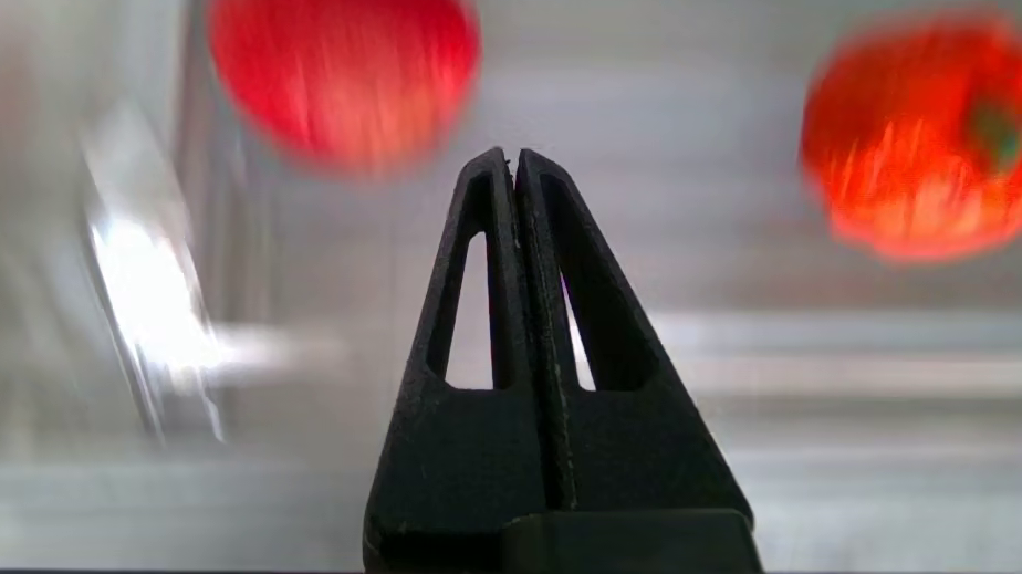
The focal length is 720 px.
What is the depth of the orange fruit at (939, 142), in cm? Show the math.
Actual size: about 7.7 cm
Opposite edges: (909, 23), (967, 253)
Apparent size = sqrt((967 - 909)^2 + (253 - 23)^2) = 237 px
Distance = focal length * actual size / apparent size = 720 * 7.7 / 237 = 23.4 cm
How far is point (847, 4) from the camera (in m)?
0.272
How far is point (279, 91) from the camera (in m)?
0.222
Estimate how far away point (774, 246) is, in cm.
25.4
